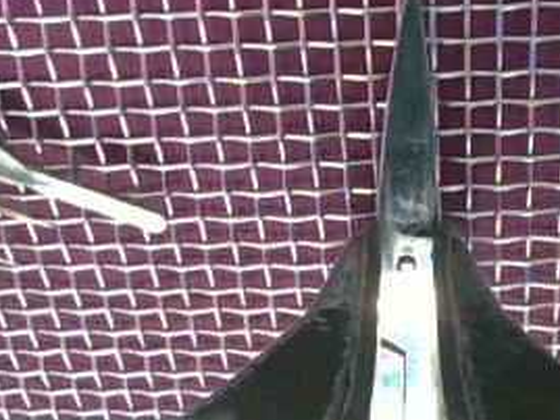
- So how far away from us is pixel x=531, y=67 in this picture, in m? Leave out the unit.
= 0.134
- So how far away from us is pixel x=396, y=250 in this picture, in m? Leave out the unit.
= 0.133
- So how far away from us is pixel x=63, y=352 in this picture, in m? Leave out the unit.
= 0.179
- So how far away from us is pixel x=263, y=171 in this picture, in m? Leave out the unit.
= 0.153
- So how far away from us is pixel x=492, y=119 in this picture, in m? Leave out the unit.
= 0.141
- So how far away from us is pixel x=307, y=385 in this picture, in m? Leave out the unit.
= 0.087
